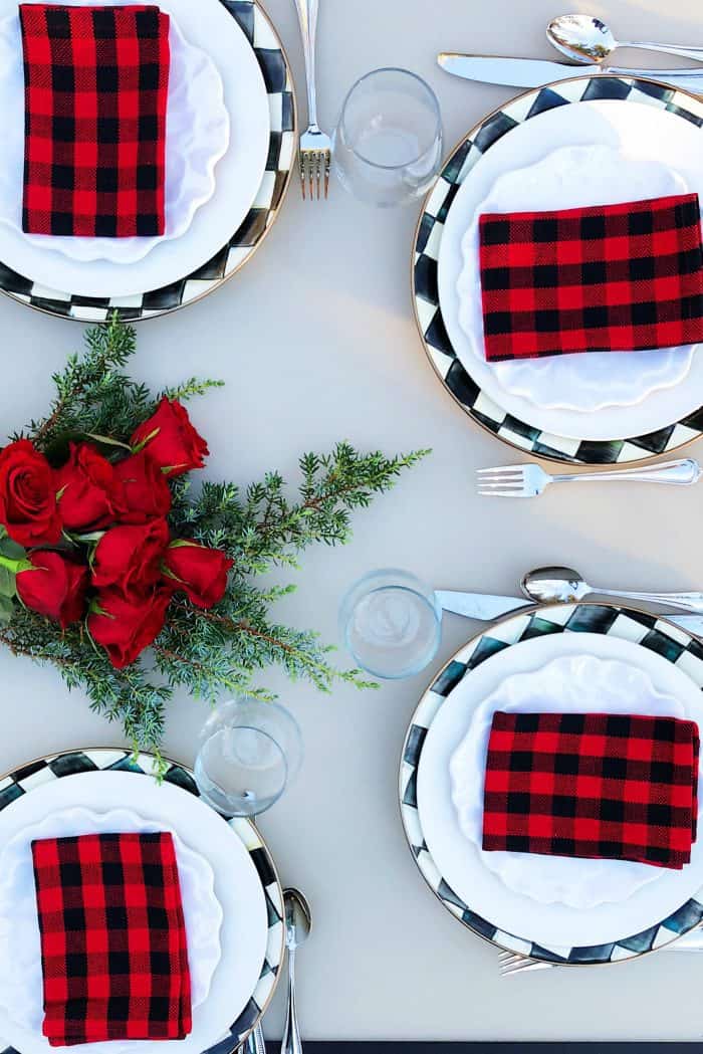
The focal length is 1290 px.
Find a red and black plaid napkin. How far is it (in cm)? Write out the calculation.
Location: (111, 938)
Opposite edges: (99, 835), (123, 1037)
Apparent size = √((123 − 99)² + (1037 − 835)²) = 203 px
Physical size ≈ 16.2 cm
Distance from the camera = focal length × physical size / apparent size = 1290 × 16.2 / 203 = 102.9 cm
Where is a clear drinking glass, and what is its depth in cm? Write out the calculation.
Location: (388, 138)
Opposite edges: (381, 206), (397, 69)
Apparent size = √((397 − 381)² + (206 − 69)²) = 138 px
Physical size ≈ 10.5 cm
Distance from the camera = focal length × physical size / apparent size = 1290 × 10.5 / 138 = 98.2 cm
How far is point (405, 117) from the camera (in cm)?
100.1
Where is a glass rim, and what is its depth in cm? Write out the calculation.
Location: (432, 101)
Opposite edges: (388, 171), (398, 66)
Apparent size = √((398 − 388)² + (171 − 66)²) = 105 px
Physical size ≈ 7.9 cm
Distance from the camera = focal length × physical size / apparent size = 1290 × 7.9 / 105 = 97.1 cm
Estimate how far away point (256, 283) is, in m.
1.05
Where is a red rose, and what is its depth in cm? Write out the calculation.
Location: (86, 489)
Opposite edges: (83, 443), (88, 530)
Apparent size = √((88 − 83)² + (530 − 443)²) = 87 px
Physical size ≈ 5.8 cm
Distance from the camera = focal length × physical size / apparent size = 1290 × 5.8 / 87 = 86.0 cm
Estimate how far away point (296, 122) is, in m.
1.02
